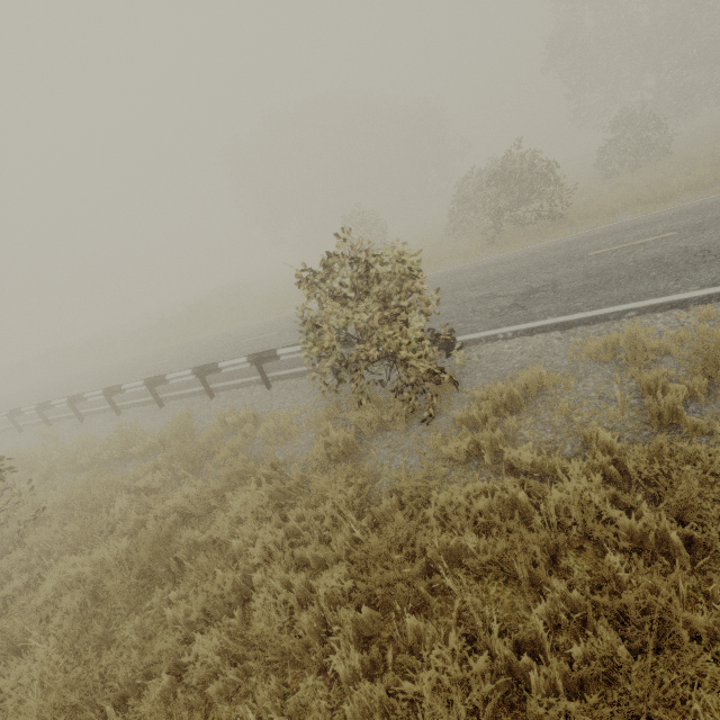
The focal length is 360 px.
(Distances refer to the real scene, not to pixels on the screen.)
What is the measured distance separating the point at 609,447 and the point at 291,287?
78.4ft

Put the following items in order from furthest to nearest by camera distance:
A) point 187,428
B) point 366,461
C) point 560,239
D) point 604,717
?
point 560,239, point 187,428, point 366,461, point 604,717

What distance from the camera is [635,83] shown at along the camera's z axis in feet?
98.2

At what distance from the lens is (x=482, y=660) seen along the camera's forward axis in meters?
2.29

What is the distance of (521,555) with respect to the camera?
9.78ft

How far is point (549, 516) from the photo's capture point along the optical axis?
3.22m

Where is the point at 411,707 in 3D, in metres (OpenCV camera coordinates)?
(0.34, 2.29, 2.37)

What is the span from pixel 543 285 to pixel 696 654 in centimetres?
728

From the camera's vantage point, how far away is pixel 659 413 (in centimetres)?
379

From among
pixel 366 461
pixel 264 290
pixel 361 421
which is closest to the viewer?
pixel 366 461

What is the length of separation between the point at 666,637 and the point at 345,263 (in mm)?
4578

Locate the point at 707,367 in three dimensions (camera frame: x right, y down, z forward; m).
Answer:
(4.09, 0.09, 4.24)

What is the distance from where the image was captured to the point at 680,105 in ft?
79.2

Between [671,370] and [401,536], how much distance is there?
13.3 ft

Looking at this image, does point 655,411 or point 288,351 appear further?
point 288,351

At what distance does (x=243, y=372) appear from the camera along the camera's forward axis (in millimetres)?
10383

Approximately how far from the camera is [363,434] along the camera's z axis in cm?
567

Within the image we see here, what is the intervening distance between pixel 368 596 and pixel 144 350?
79.5 ft

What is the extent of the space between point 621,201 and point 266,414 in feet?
50.9

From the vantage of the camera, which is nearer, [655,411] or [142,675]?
[142,675]
